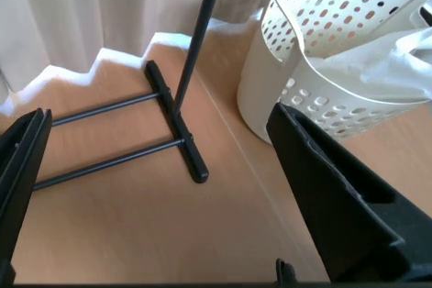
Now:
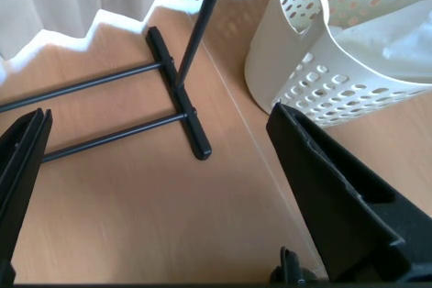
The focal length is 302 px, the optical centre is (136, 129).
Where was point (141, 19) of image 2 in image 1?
[140, 55]
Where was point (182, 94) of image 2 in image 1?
[179, 121]
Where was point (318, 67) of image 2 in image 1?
[301, 91]
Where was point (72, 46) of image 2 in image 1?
[76, 80]
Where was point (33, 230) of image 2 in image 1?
[36, 253]
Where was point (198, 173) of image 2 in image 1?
[197, 197]
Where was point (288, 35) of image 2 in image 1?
[272, 63]
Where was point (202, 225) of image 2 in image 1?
[201, 246]
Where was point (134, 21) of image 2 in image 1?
[134, 57]
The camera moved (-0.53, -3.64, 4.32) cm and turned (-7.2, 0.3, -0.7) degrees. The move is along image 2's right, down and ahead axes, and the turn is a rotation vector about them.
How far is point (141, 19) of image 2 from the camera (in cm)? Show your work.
Match in image 1: (140, 55)
Lens distortion: small
With the camera's turn undone = (140, 55) rotated by (7.2, -0.3, 0.7) degrees = (140, 13)
Shift in y = 13 - 19 = -6 px, too small to triangulate
Estimated depth ≈ 89.1 cm
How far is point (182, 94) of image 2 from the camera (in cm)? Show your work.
Match in image 1: (179, 121)
Lens distortion: small
With the camera's turn undone = (179, 121) rotated by (7.2, -0.3, 0.7) degrees = (178, 83)
Shift in y = 83 - 94 = -11 px
Pixels from centre = 83 - 129 = -46 px
Depth = (focal length × move down - pixels from centre × move ahead) / shift = (302 × (-3.64) - (-46) × 4.32) / (-11) = (-1099.28 - (-198.72)) / (-11) = -900.56 / (-11) = 81.9 cm
